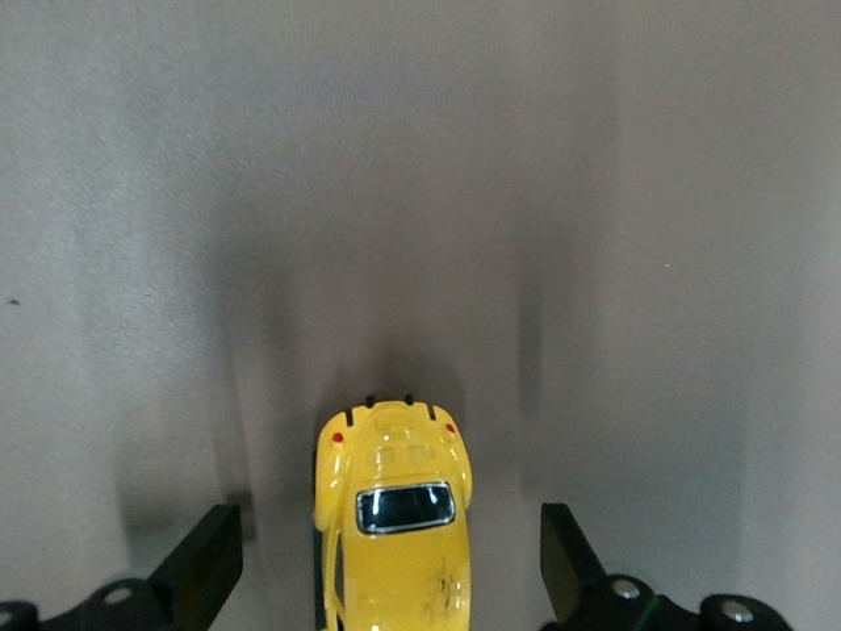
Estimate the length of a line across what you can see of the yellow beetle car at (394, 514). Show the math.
Actual span ≈ 4.0 cm
Edges: (314, 514), (464, 514)
Apparent span = 464 − 314 = 150 px
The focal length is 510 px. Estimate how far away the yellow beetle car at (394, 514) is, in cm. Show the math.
Distance = focal length × actual span / apparent span = 510 × 4.0 / 150 = 13.6 cm
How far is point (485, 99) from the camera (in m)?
0.147
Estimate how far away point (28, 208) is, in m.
0.122
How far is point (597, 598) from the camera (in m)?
0.102
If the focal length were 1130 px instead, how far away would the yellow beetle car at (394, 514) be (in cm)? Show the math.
Distance = focal length × actual span / apparent span = 1130 × 4.0 / 150 = 30.1 cm
